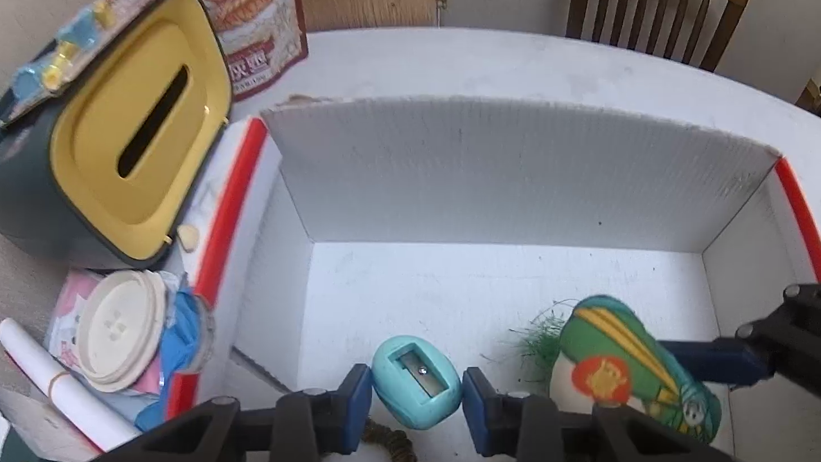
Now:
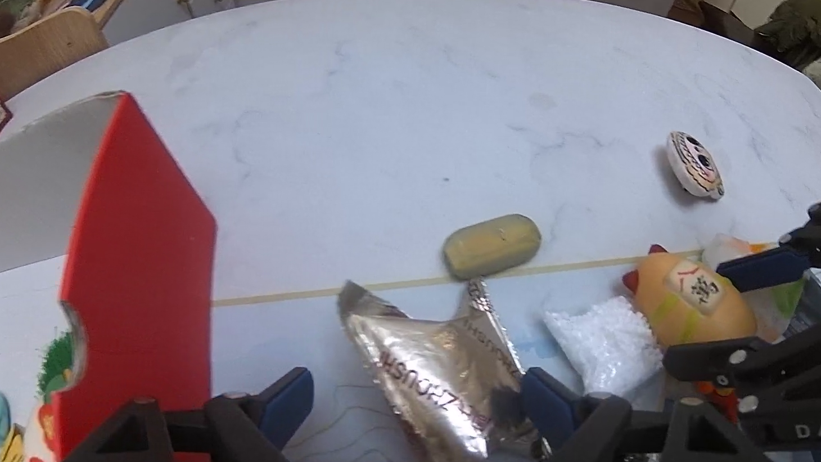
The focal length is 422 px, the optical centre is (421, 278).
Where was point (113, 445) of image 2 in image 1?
on the gripper
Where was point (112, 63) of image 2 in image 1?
[473, 52]
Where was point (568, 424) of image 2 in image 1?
on the gripper
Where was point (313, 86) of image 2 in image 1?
hidden
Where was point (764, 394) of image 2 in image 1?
on the gripper
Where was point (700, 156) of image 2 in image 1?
out of view
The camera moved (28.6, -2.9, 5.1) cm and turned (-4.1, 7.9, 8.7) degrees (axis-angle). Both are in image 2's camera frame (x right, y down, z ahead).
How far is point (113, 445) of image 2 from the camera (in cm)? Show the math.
Match in image 1: it moves with the camera, so can't triangulate
Depth: about 6.8 cm
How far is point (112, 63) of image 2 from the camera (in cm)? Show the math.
Match in image 1: (473, 52)
Lens distortion: too large to triangulate
Depth: about 30.6 cm
